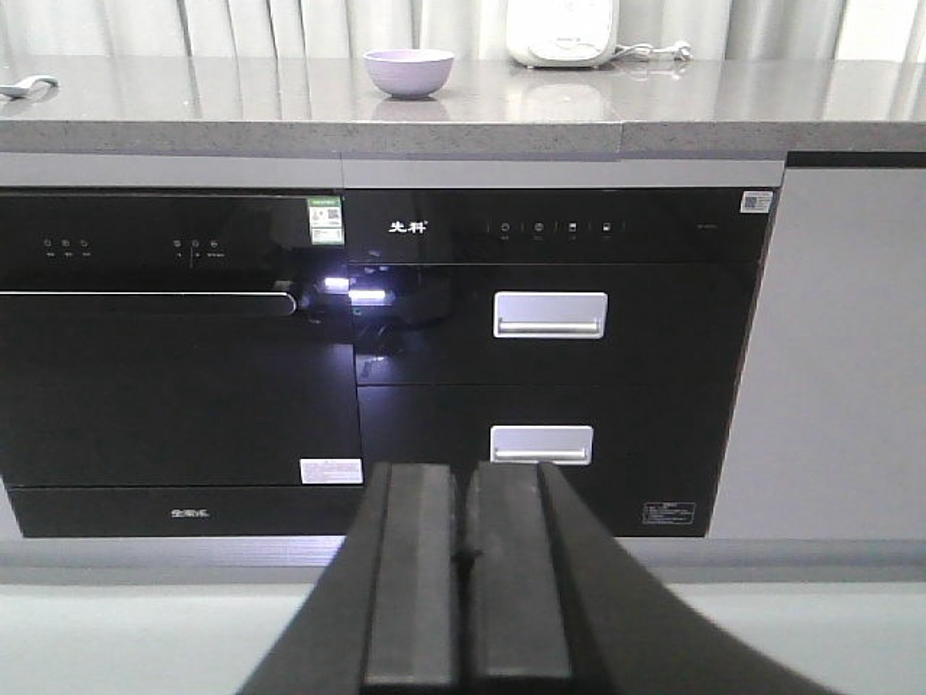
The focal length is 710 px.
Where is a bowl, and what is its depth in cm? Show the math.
Pixel: (407, 73)
Endpoints: (369, 73), (449, 73)
Span in the image = 449 - 369 = 80 px
Actual span: about 11.4 cm
Depth = focal length * actual span / span in the image = 710 * 11.4 / 80 = 101.2 cm
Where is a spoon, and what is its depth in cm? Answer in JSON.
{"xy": [18, 90], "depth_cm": 103.0}
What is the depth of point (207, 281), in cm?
101.2
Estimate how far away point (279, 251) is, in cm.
99.5
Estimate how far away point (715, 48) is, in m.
1.471
